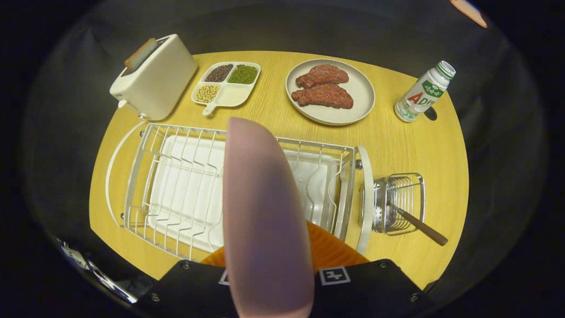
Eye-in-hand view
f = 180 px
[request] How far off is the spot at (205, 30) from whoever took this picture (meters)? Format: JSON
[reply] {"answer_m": 0.367}
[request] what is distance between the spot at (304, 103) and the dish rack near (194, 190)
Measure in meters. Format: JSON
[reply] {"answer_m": 0.295}
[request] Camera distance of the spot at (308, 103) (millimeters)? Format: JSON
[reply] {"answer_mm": 349}
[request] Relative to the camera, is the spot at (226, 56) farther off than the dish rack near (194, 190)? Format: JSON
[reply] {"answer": true}
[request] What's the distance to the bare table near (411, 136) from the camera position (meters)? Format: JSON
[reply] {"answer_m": 0.324}
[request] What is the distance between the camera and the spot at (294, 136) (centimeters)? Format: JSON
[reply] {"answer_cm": 33.5}
